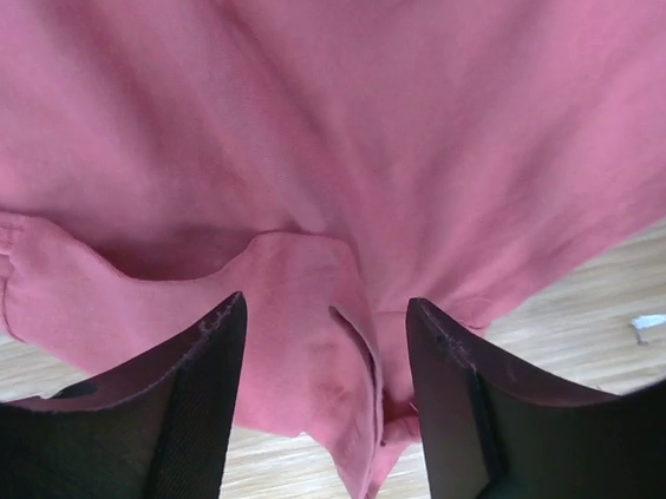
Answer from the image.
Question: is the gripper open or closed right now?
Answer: it's open

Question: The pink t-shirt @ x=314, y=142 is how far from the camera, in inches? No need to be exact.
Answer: about 6 inches

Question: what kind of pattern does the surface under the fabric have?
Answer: light wood grain

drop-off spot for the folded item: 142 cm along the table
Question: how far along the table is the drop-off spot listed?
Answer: it's listed at 142 cm along the table.

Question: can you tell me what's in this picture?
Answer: a rumpled piece of pink fabric, maybe a garment, is lying on a light wooden surface with two black gripper fingers reaching in from the bottom.

